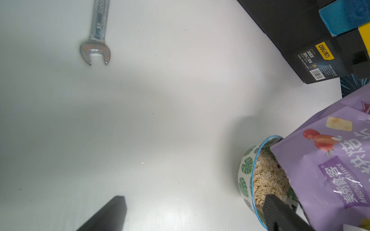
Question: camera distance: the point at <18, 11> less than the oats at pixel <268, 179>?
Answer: Yep.

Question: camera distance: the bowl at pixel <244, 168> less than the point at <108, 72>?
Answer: Nope.

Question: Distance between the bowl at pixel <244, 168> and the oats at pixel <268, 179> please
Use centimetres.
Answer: 5.4 cm.

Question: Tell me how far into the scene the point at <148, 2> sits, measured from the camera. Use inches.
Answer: 7.9 in.

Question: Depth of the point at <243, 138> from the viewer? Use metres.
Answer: 0.259 m.

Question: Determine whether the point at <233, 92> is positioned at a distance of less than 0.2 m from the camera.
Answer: Nope.

